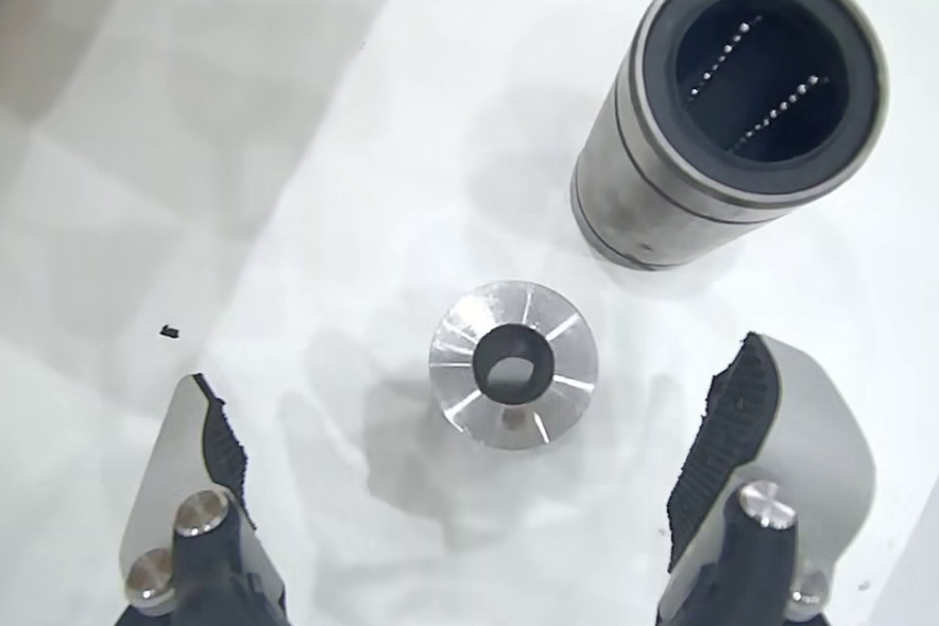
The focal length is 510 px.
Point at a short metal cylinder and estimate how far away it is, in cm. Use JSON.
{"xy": [747, 99], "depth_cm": 11.7}
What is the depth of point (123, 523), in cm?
16.5
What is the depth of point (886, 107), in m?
0.092
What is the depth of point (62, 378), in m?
0.166
